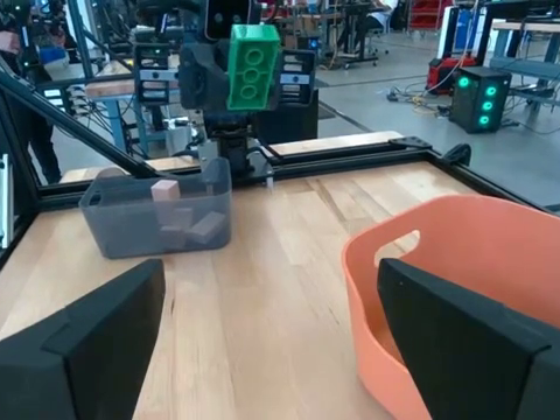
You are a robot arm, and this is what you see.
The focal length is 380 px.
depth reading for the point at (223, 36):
0.37 m
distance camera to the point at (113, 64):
2.02 m
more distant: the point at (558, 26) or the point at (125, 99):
the point at (558, 26)
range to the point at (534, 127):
3.34 m
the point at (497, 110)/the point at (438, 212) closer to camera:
the point at (438, 212)
